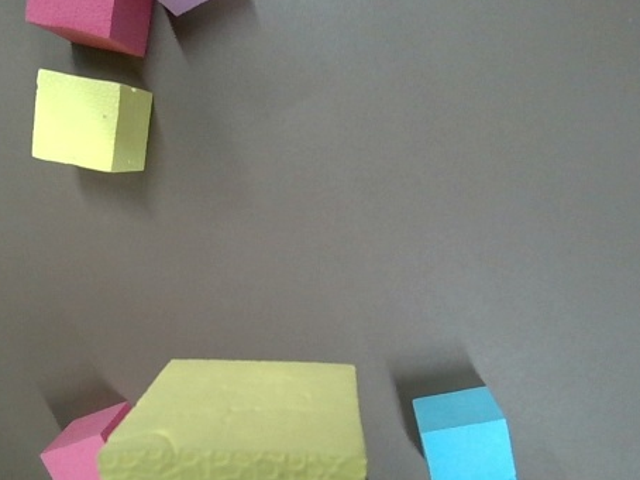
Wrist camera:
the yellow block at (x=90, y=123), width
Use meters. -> 0.06 meters.
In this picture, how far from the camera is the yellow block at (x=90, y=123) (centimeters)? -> 37 centimeters.
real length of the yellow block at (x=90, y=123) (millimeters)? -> 79 millimeters.
